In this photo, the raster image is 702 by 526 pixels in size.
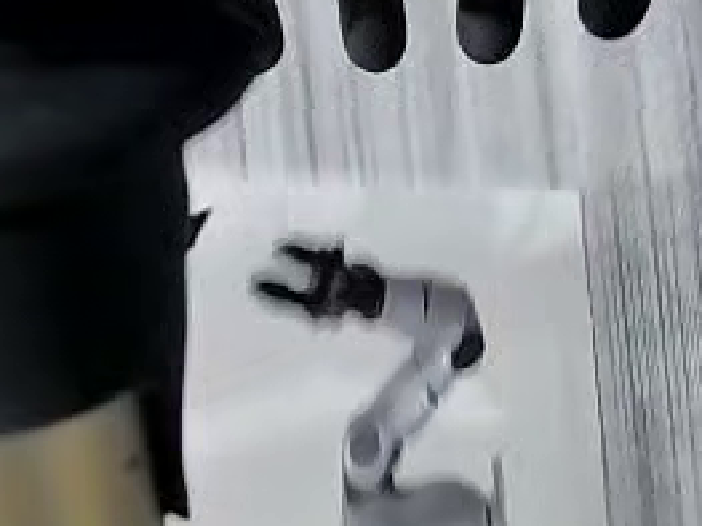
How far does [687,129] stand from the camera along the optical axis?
592mm

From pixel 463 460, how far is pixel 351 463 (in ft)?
0.347

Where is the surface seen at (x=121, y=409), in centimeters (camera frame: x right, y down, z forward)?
(-1.8, 1.1, 6.7)

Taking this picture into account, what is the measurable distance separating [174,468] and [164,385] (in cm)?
1.1

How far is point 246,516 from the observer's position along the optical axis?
415mm

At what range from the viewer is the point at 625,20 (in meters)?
0.156

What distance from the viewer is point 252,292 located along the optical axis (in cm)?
42.0

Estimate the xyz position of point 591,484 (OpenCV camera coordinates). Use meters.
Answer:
(0.195, 0.180, 0.656)

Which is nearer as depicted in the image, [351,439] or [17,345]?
[17,345]

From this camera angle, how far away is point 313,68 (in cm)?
87.0

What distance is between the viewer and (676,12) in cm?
58.7

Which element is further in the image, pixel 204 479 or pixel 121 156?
pixel 204 479

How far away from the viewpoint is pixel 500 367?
22.79 inches

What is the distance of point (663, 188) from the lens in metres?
0.611

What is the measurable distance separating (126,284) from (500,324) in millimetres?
536

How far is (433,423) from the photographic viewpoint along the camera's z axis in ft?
1.700

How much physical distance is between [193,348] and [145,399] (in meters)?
0.335

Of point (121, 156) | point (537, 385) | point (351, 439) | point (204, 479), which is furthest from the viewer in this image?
point (537, 385)

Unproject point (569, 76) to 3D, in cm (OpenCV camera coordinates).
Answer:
(18.4, -15.8, 65.4)

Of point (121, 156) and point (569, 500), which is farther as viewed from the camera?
point (569, 500)

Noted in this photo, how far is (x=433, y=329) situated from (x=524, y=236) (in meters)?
0.135

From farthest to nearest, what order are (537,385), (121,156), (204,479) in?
(537,385)
(204,479)
(121,156)

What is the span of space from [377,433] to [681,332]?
0.280 m
